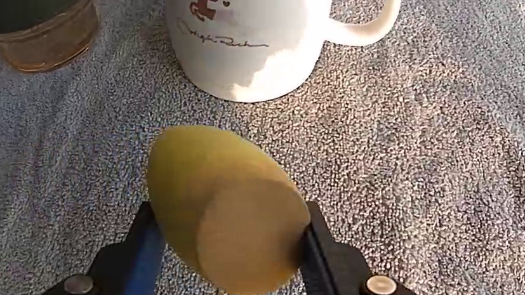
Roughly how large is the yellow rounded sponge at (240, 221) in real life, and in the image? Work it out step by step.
Actual size: about 5.5 cm
Edge pixels: (157, 138), (293, 274)
Apparent size = sqrt((293 - 157)^2 + (274 - 138)^2) = 192 px
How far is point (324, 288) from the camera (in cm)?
8.1
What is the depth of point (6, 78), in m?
0.23
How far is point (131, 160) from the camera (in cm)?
18.7
